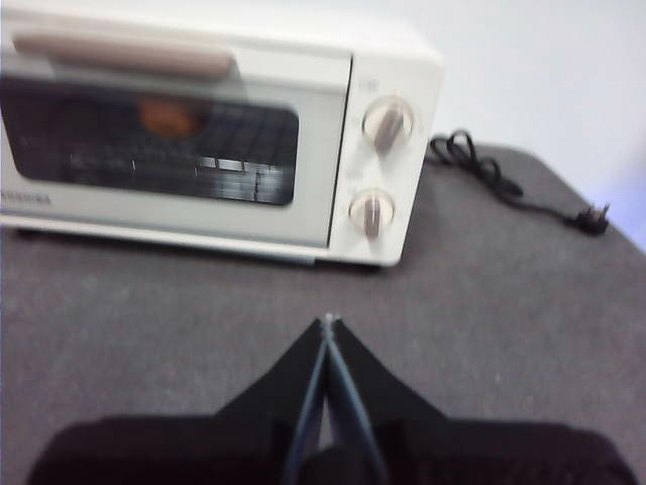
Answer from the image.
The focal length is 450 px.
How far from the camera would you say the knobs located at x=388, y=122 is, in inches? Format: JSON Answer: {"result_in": 12.9}
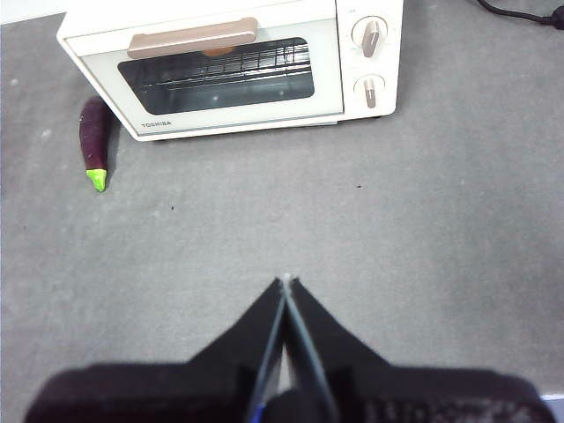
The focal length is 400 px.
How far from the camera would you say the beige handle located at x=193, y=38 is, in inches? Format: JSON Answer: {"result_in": 15.5}
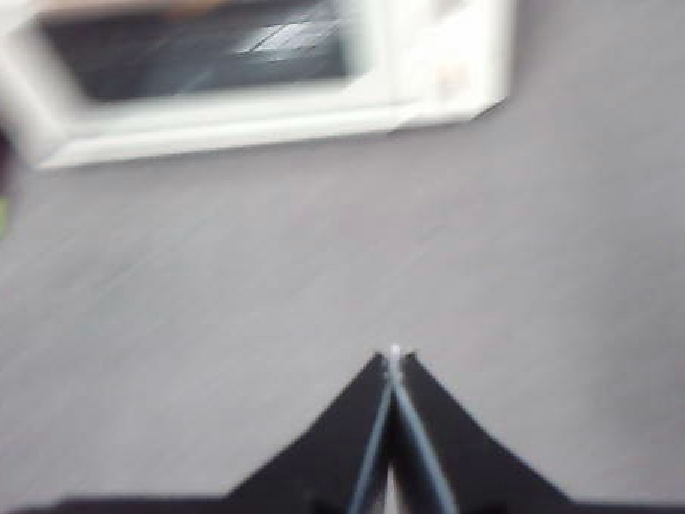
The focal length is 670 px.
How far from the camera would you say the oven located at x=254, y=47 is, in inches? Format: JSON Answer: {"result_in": 18.5}
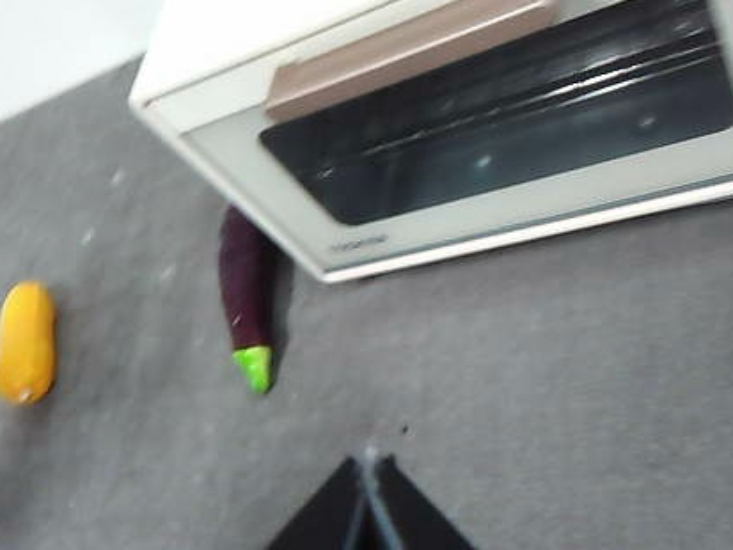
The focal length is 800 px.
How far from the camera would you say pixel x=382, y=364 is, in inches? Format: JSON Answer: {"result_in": 19.2}
